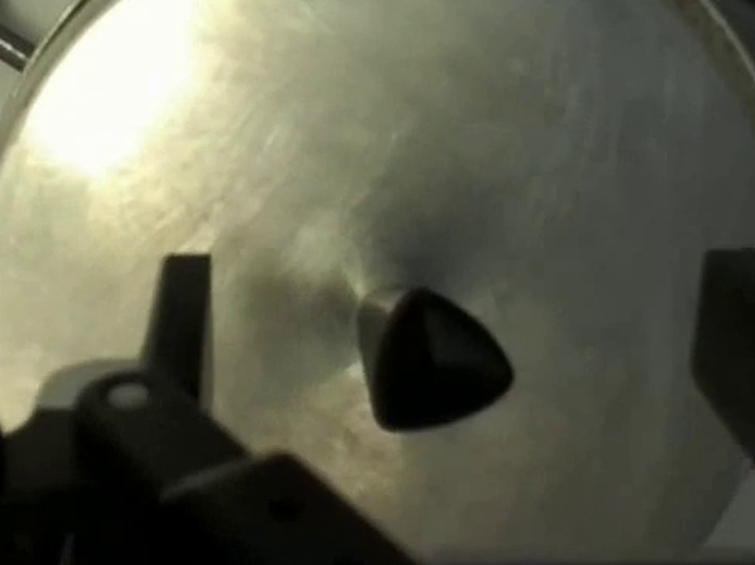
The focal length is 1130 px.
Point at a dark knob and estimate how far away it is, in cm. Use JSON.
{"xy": [441, 361], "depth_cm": 17.3}
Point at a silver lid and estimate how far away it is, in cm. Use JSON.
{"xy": [433, 70], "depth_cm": 19.9}
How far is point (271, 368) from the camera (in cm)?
20.0
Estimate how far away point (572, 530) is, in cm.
20.5
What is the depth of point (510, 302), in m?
0.201
